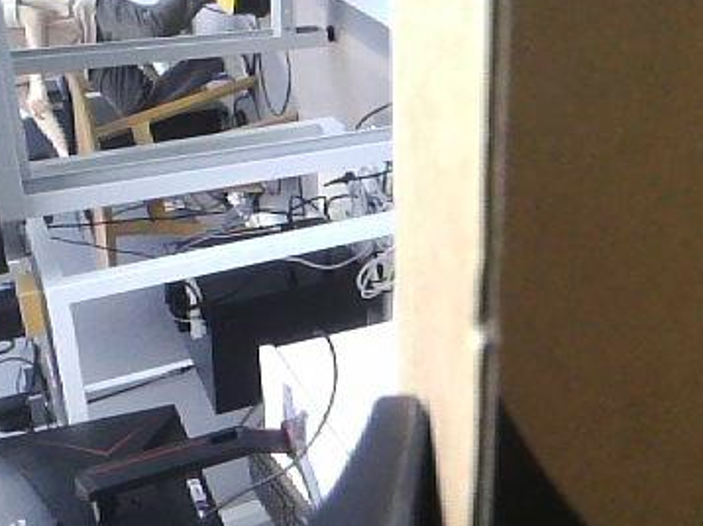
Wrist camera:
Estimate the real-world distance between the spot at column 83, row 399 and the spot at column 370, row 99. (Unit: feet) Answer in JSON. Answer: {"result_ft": 3.6}
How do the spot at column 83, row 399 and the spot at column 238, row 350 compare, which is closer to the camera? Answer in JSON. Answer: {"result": "spot at column 83, row 399"}
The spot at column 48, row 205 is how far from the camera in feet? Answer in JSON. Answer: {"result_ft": 6.0}
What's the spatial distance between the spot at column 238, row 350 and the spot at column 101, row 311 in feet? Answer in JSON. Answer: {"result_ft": 2.6}
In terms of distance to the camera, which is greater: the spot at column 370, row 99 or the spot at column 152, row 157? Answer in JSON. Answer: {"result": "spot at column 370, row 99"}
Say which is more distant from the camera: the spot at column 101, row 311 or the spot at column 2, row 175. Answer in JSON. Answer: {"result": "spot at column 101, row 311"}
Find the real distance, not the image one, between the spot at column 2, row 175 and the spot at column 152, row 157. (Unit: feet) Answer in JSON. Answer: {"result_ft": 1.5}
